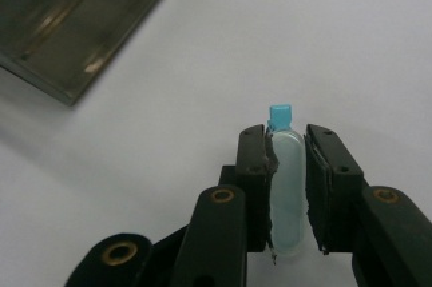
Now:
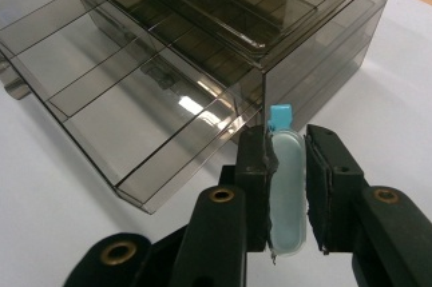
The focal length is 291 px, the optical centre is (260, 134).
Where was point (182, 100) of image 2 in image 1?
out of view
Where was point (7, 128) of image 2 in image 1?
out of view
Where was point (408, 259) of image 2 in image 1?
on the gripper
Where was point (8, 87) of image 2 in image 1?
out of view
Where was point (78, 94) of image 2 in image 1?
out of view
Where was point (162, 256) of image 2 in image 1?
on the gripper
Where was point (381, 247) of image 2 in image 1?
on the gripper
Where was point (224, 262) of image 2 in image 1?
on the gripper
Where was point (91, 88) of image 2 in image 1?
out of view
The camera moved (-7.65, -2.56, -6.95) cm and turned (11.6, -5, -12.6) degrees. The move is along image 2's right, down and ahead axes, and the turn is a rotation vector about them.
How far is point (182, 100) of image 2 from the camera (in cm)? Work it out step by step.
Match in image 1: out of view, so can't triangulate
Depth by eye ≈ 25.0 cm
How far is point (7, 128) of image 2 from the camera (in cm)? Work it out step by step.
Match in image 1: out of view, so can't triangulate
Depth by eye ≈ 24.0 cm
